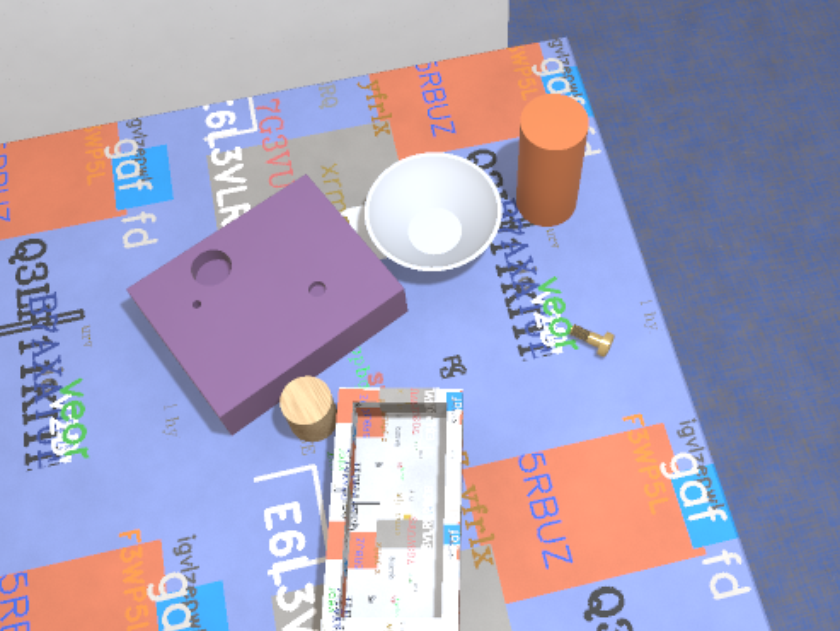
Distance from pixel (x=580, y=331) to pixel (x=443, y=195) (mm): 128
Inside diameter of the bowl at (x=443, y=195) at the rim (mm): 80
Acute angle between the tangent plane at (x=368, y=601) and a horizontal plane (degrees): 0
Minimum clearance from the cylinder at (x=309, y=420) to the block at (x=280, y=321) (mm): 7
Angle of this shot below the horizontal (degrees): 65
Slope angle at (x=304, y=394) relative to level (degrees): 0
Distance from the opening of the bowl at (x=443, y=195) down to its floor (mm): 26
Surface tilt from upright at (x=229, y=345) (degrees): 90
